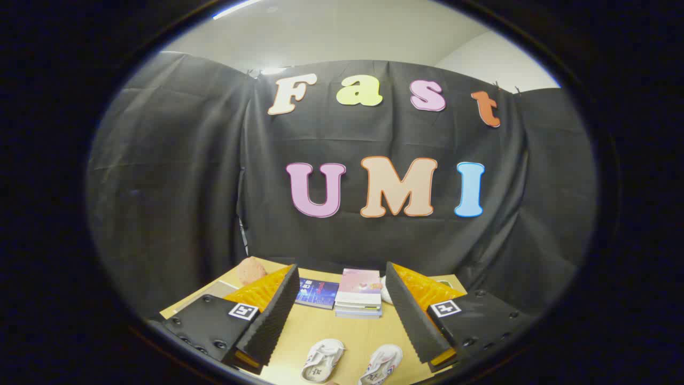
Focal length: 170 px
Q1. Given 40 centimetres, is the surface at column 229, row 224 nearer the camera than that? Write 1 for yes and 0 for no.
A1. 0

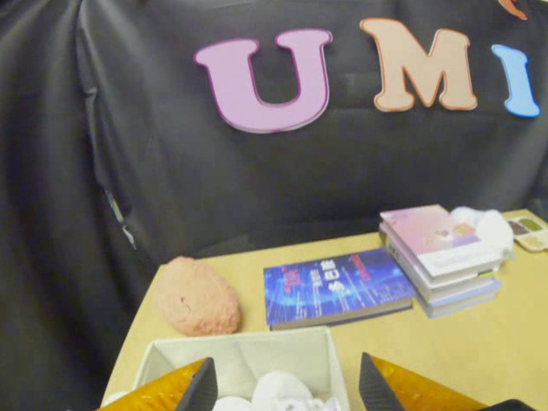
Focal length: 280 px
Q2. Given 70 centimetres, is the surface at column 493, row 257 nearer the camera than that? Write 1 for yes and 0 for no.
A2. 1

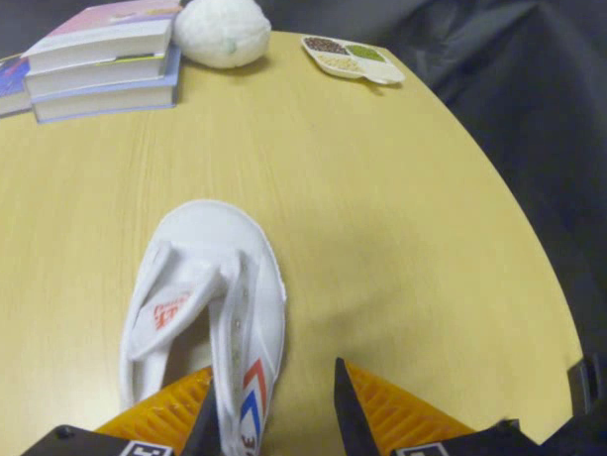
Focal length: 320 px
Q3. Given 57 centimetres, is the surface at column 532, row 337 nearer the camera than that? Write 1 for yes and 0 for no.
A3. 1

